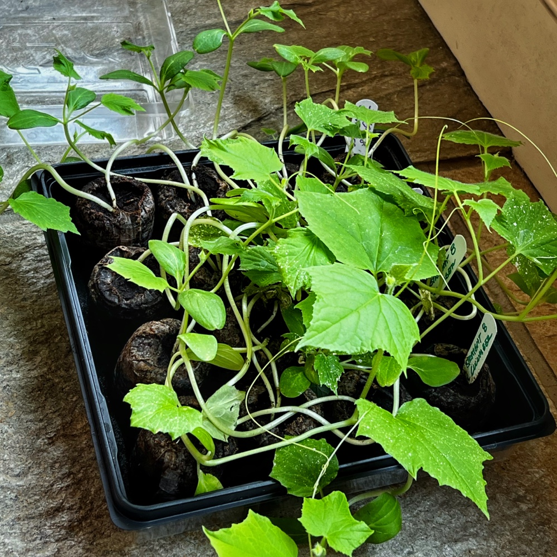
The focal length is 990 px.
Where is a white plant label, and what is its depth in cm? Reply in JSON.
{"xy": [480, 347], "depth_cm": 49.3}
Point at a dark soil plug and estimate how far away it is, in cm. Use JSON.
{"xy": [154, 359], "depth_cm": 49.4}
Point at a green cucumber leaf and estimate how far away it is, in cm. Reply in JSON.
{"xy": [367, 231], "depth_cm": 45.5}
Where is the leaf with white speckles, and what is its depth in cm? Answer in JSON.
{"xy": [428, 445], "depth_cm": 42.8}
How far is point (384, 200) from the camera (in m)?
0.476
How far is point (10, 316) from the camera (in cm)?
57.2
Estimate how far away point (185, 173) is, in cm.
57.9
